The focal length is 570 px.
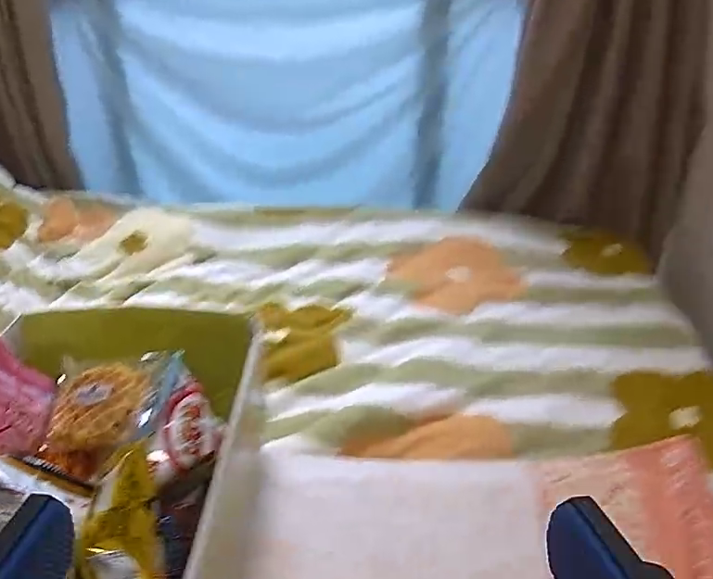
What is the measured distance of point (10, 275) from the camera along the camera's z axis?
1.031 meters

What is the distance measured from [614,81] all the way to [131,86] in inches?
50.48

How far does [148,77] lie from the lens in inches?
57.27

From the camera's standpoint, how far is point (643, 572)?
89mm

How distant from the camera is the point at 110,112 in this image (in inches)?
59.03

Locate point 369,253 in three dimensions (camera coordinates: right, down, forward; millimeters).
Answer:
(28, -76, 1205)

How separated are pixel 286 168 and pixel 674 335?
110.1 centimetres

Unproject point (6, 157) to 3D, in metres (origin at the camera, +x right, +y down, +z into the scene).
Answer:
(-0.979, -0.398, 1.368)

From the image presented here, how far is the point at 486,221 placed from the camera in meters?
1.350

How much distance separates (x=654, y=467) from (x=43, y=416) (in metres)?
0.577

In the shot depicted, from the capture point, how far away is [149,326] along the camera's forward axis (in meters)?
0.498

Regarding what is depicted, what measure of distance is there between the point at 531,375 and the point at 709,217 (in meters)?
0.785

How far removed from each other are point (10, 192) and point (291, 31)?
33.22 inches

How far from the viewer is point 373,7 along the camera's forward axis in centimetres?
139.1

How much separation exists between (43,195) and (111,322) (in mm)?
1098

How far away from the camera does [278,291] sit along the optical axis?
1.086 m

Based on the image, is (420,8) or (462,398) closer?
(462,398)

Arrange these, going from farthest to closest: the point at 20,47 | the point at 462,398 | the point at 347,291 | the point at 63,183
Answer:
the point at 63,183, the point at 20,47, the point at 347,291, the point at 462,398

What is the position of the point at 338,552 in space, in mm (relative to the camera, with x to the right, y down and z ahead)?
(-12, 217, 436)

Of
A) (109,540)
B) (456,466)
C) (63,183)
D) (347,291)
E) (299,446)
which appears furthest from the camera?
(63,183)

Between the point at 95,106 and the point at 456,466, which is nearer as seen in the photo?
the point at 456,466

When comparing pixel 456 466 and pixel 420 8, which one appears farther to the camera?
pixel 420 8

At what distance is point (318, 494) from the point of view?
48.9cm
